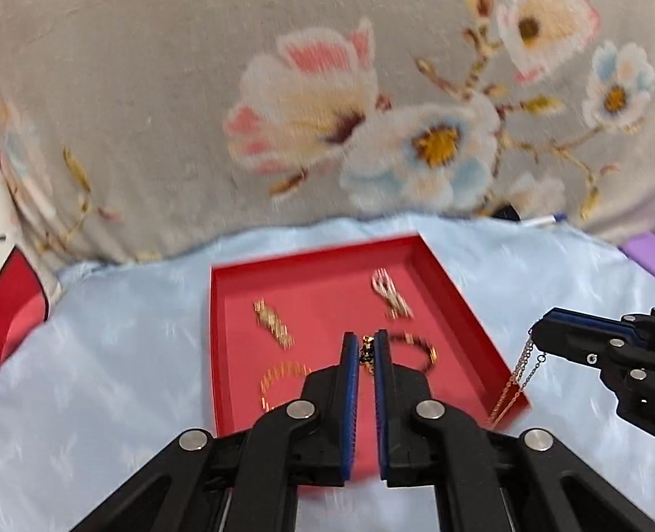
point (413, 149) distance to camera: 417 millimetres
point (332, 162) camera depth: 423 millimetres
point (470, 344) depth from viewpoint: 318 millimetres
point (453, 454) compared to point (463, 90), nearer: point (453, 454)
